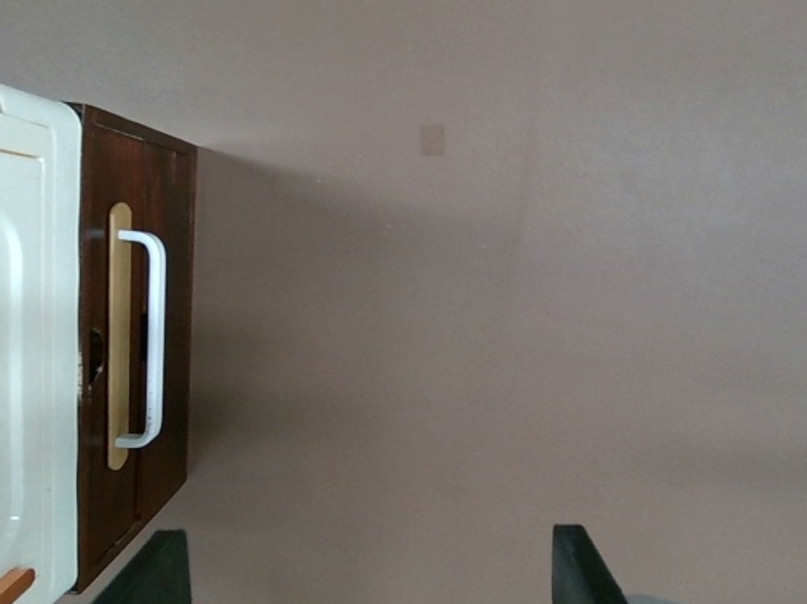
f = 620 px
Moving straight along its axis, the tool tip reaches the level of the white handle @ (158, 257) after 31.7cm.
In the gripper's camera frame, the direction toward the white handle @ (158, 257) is up.
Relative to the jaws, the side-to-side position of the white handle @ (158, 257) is 17.9cm left.
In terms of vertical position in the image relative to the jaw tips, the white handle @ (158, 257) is further up.
